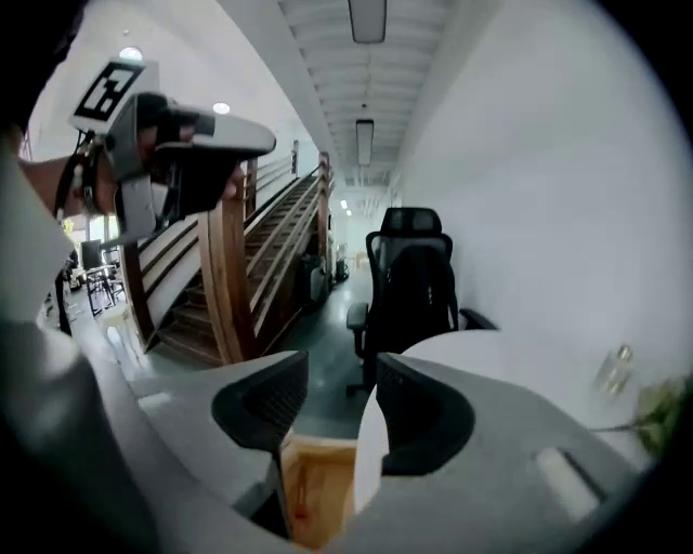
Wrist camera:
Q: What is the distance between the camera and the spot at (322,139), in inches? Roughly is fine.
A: 78
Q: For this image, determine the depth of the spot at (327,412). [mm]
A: 846
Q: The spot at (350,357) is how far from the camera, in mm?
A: 1364
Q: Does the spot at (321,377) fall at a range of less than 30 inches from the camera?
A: No.
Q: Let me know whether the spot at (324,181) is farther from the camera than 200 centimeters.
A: Yes.
